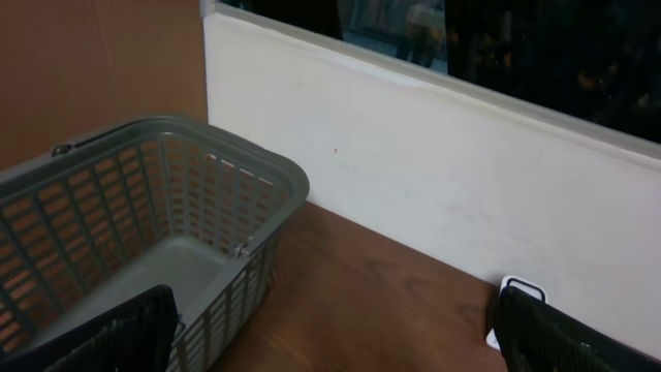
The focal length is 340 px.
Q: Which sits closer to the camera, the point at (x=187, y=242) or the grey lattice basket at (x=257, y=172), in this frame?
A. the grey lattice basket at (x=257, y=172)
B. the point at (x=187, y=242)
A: A.
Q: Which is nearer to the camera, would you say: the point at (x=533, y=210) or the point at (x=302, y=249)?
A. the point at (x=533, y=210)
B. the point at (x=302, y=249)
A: A.
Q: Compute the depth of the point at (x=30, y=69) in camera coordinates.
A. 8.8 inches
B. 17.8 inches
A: B.
